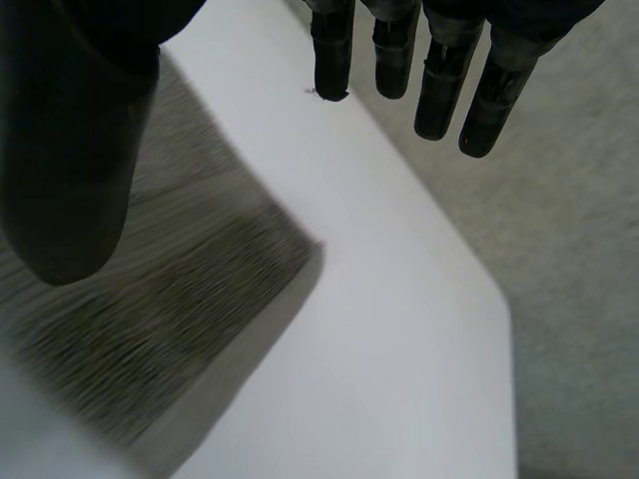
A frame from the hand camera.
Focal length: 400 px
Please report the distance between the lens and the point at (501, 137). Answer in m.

0.58 m

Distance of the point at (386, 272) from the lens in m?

0.40 m

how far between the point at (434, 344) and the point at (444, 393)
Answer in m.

0.05 m

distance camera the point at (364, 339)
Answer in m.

0.31 m

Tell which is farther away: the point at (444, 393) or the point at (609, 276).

the point at (609, 276)

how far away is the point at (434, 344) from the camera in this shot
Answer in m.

0.39 m

